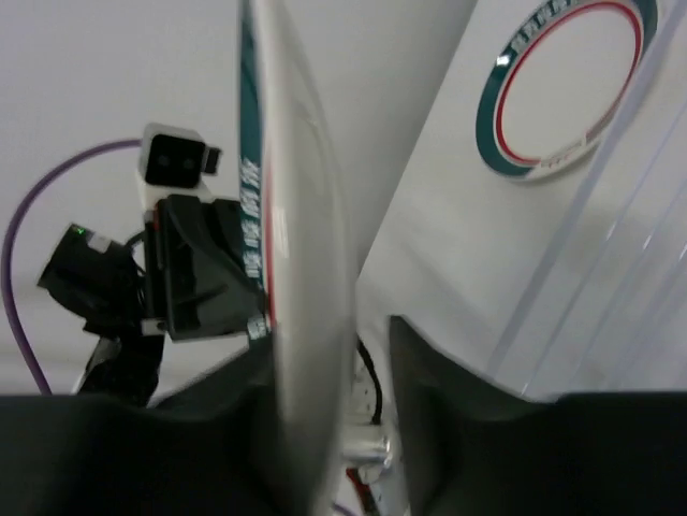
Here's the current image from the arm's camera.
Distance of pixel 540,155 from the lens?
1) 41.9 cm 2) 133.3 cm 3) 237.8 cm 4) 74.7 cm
1
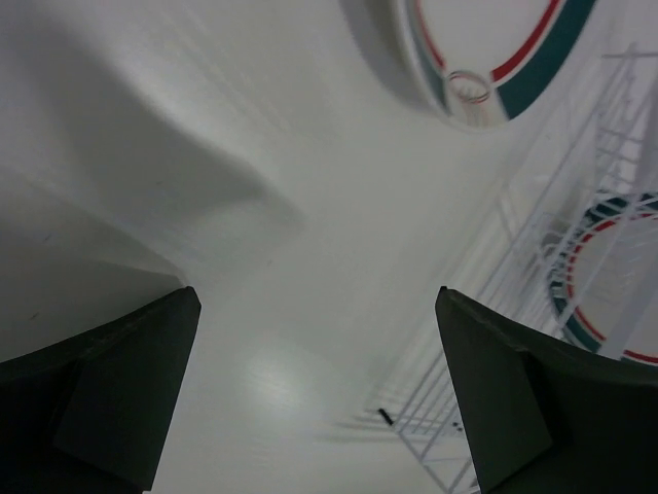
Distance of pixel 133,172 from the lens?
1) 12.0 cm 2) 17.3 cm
1
